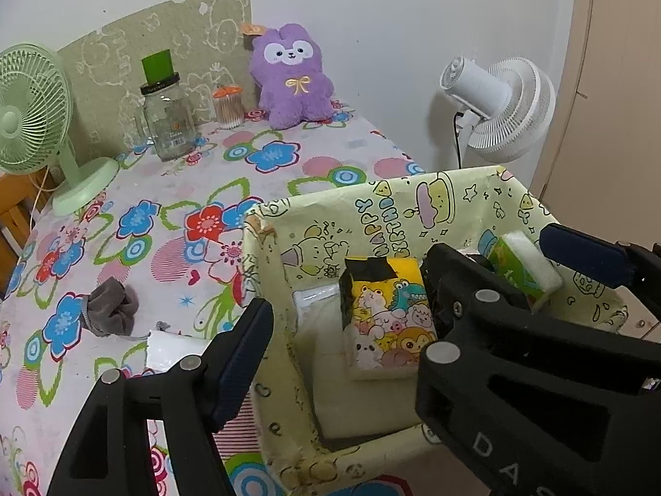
Operator: Before I do anything, I need to know how wide the yellow cartoon tissue pack at (388,318) is. I need it in cm.
Robot: About 5.3 cm
Operator: Who's closer to the camera, the grey scrunchie or the flowered table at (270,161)?
Robot: The grey scrunchie
Operator: What's the as-the-crow-flies distance from the green-and-white pack at (522,268) to the flowered table? I need it in cm.
Robot: About 36.2 cm
Operator: distance from camera to the purple plush bunny? I need it in cm.
Robot: About 47.3 cm
